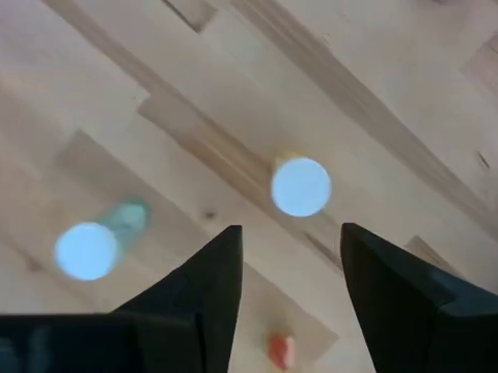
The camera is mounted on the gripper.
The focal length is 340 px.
Ignore everything else; how wide is the white-capped bottle at (301,187)? Best guess: 1.1 in.
What is the Euclidean distance between the teal bottle at (88,251) and the white-capped bottle at (301,187)? 4.0 in or so.
What's the range from the camera to the white-capped bottle at (301,187)? I'd estimate 5.9 in.
